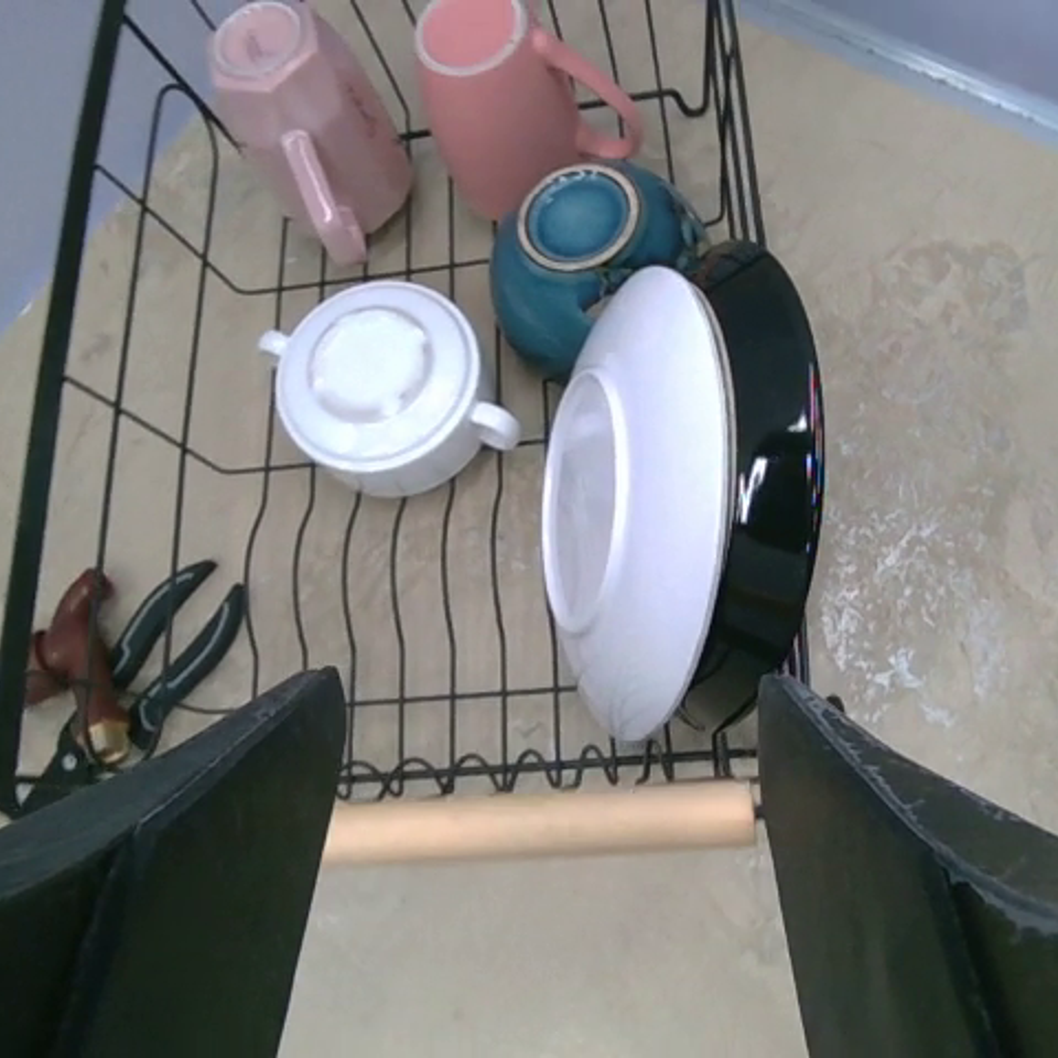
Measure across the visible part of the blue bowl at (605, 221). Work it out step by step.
Actual span ~ 10.7 cm
Opposite edges: (501, 324), (664, 183)
Span in the image = sqrt((664 - 501)**2 + (324 - 183)**2) = 216 px
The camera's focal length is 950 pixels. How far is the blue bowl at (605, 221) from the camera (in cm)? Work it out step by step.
Depth = focal length * actual span / span in the image = 950 * 10.7 / 216 = 47.1 cm
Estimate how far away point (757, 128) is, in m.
0.57
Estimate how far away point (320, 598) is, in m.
0.52
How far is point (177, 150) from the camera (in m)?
0.64
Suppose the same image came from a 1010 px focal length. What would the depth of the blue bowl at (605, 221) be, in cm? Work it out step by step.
Depth = focal length * actual span / span in the image = 1010 * 10.7 / 216 = 50.0 cm
